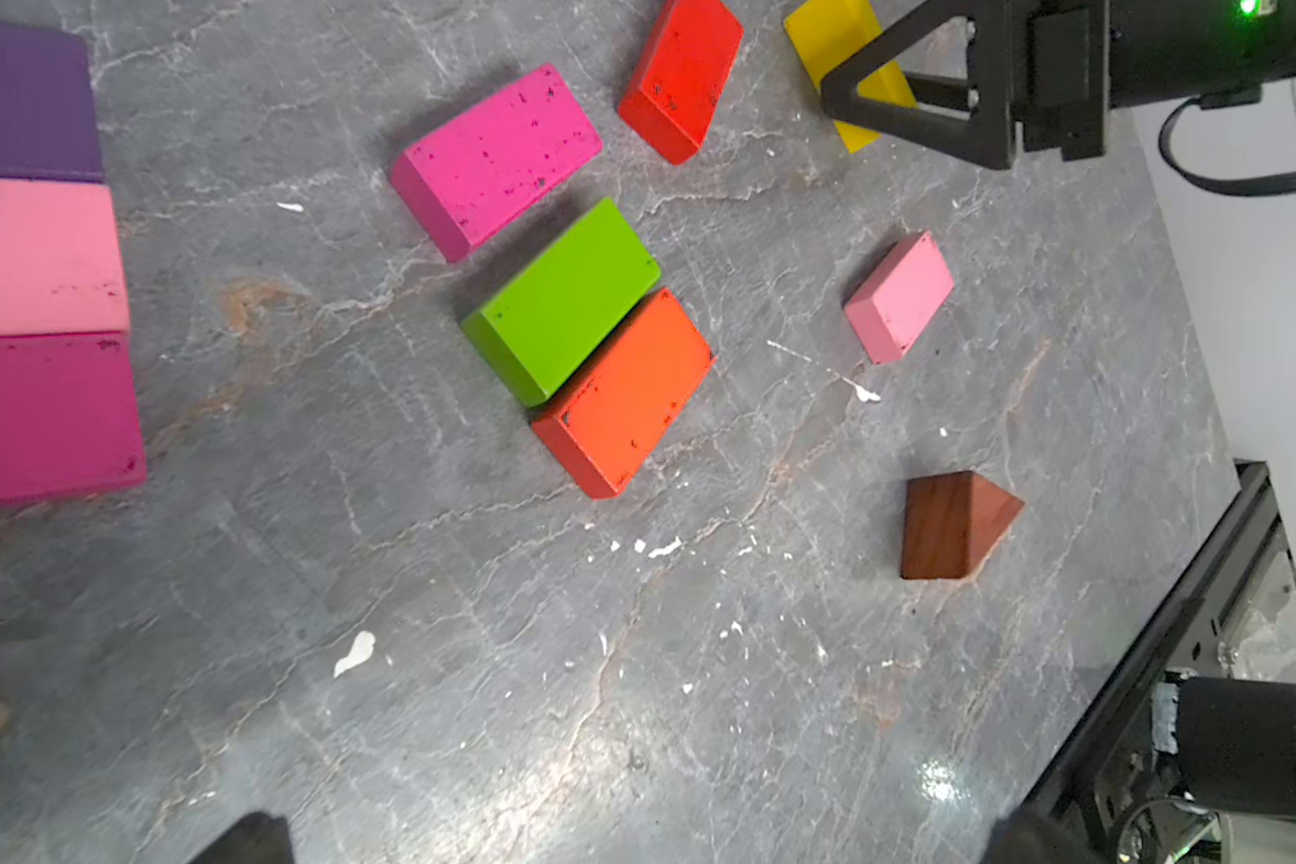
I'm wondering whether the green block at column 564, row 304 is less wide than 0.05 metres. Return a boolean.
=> true
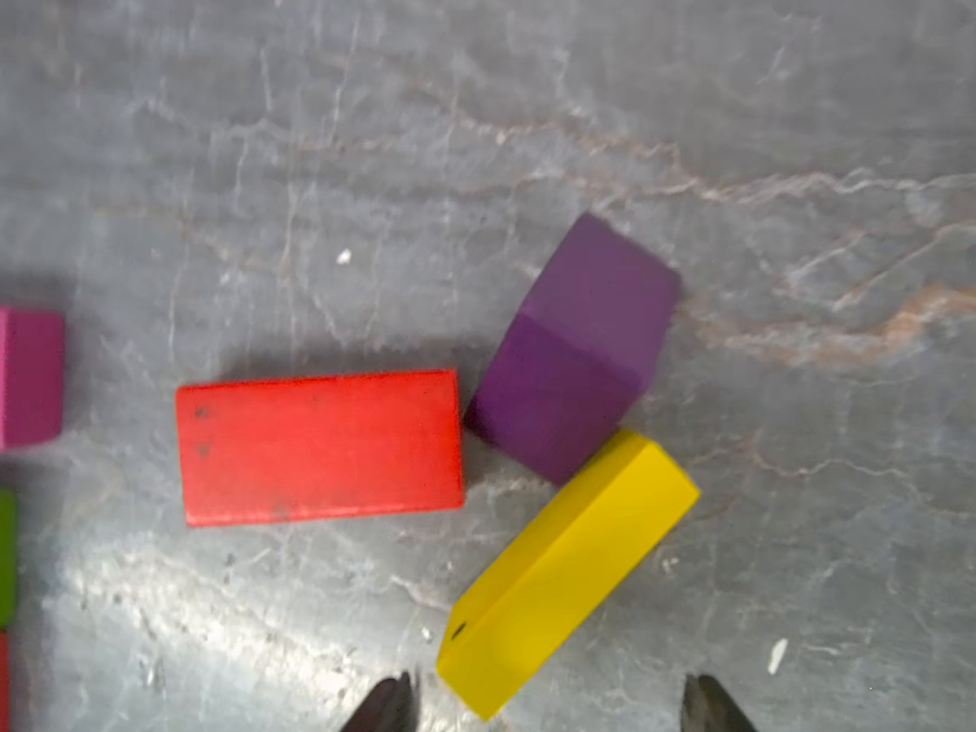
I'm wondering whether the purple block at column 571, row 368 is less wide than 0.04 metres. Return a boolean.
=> true
